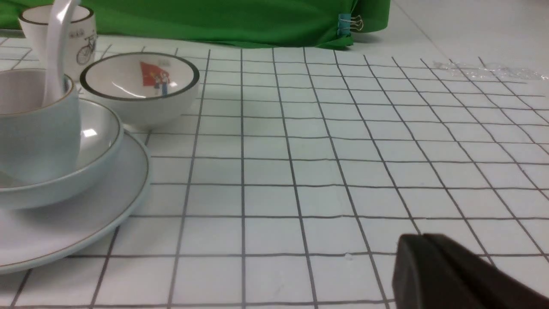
Input: Please identify which of the spot at <517, 250> and the spot at <432, 62> is nearest the camera.
(A) the spot at <517, 250>
(B) the spot at <432, 62>
Output: (A)
Input: What depth would a depth sensor at the camera report for the spot at <113, 280>?
(A) 15.6 inches
(B) 10.6 inches
(C) 34.0 inches
(D) 23.0 inches
Output: (B)
Input: Is the gap between the camera and the spot at <236, 255> smaller than 4.7 inches?
(A) Yes
(B) No
Output: (B)
Input: Camera distance of the spot at <199, 200>?
(A) 4.4 inches
(B) 13.4 inches
(C) 7.7 inches
Output: (B)
Input: Please estimate how far the spot at <199, 200> lies from the spot at <432, 62>.
(A) 19.6 inches
(B) 41.0 inches
Output: (A)
Input: How far are the spot at <433, 107> and the spot at <137, 284> from each other?
(A) 16.9 inches
(B) 11.9 inches
(C) 23.8 inches
(D) 8.4 inches
Output: (A)
Input: From the camera, how far is the spot at <137, 284>?
(A) 22.2 inches
(B) 10.6 inches
(C) 5.0 inches
(D) 2.4 inches
Output: (B)
Input: In this picture, how far from the camera is the spot at <433, 107>?
(A) 9.5 inches
(B) 20.7 inches
(C) 4.3 inches
Output: (B)
